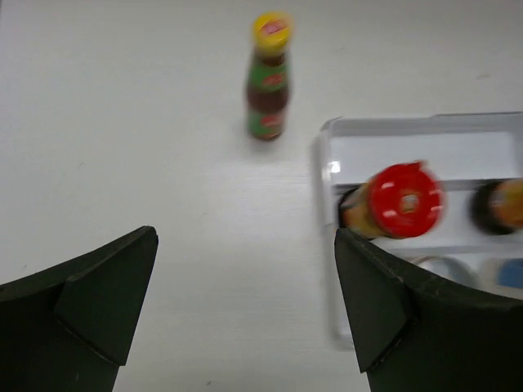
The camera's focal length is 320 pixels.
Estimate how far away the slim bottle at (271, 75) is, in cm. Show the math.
Physical size ≈ 3.8 cm
Endpoints: (249, 75), (288, 76)
Apparent size = sqrt((288 - 249)^2 + (76 - 75)^2) = 39 px
Depth = focal length * physical size / apparent size = 320 * 3.8 / 39 = 31.2 cm
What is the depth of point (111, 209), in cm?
42.0
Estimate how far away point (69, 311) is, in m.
0.084
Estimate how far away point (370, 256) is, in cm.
10.5
